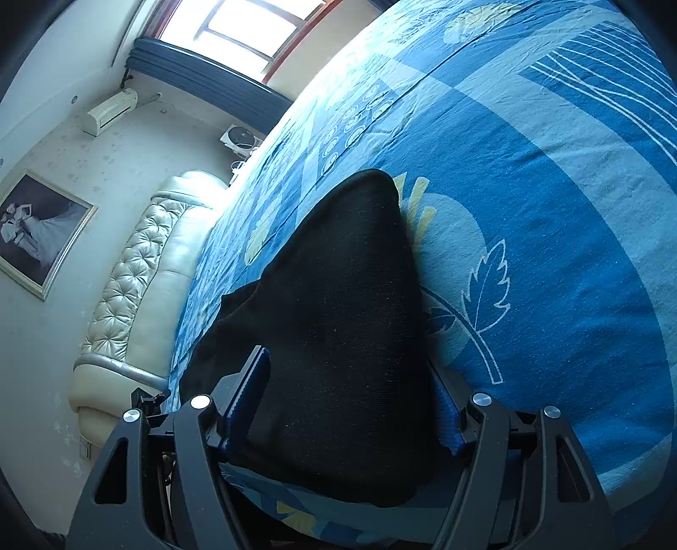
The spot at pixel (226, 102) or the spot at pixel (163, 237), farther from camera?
The spot at pixel (226, 102), I'd say.
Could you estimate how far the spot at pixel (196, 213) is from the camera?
The camera is 1.46 meters from the spot at pixel (196, 213).
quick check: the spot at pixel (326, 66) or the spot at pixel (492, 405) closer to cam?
The spot at pixel (492, 405), I think.
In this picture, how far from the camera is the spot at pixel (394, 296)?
Around 0.10 meters.
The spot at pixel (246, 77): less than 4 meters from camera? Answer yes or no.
yes
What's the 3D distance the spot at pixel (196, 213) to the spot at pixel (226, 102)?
Approximately 1.64 meters.
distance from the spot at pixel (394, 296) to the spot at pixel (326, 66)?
I'd say 1.46 meters.
